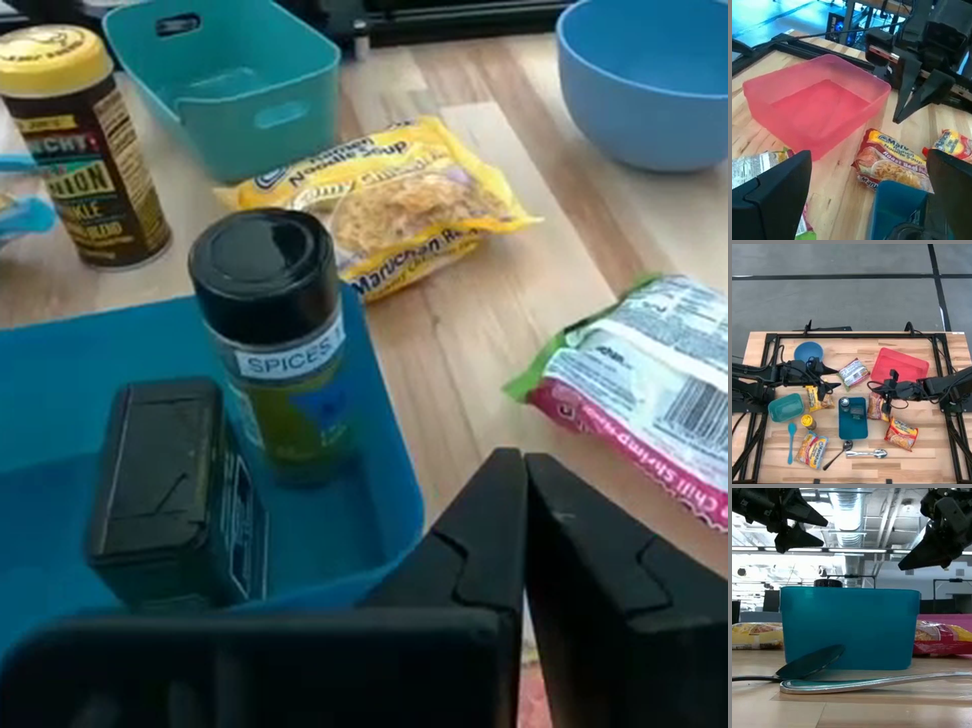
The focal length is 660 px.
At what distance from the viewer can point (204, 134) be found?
38.7 cm

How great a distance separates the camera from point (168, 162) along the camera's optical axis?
441 mm

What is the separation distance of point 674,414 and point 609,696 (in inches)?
8.38

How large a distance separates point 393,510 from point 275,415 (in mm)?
53

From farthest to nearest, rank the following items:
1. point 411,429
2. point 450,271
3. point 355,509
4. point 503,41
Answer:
point 503,41 → point 450,271 → point 411,429 → point 355,509

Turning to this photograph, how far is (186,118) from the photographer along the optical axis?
38.2cm

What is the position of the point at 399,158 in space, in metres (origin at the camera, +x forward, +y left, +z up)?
(0.361, -0.020, 0.112)

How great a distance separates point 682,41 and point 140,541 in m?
0.46

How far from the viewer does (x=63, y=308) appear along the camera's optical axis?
14.05 inches

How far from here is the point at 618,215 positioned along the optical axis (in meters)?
0.38

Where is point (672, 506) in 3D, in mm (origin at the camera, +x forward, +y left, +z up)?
(253, -126, -58)

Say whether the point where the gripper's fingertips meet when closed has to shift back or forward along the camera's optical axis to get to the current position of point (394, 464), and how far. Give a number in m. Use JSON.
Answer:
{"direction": "forward", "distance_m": 0.109}

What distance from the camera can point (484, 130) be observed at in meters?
0.45

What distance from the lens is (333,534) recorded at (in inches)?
10.27

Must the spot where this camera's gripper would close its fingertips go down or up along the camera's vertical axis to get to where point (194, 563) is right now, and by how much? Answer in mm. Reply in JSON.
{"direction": "down", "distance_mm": 32}

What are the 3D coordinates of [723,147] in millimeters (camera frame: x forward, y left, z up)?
(361, -211, 129)

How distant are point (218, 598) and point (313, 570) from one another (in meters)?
0.06

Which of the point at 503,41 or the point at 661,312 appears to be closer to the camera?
the point at 661,312

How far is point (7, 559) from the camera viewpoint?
0.27 meters

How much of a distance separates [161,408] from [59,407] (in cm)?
9.9

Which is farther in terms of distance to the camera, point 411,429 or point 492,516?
point 411,429

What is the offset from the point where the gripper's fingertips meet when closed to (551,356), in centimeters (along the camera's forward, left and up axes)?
(16.6, -5.3, 2.2)

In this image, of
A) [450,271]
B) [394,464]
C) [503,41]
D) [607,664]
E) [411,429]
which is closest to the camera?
[607,664]

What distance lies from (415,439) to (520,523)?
21.3cm

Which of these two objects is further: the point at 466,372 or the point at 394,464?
the point at 466,372

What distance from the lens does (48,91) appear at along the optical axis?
30.0 centimetres

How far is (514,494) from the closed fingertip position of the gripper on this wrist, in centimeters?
2.4
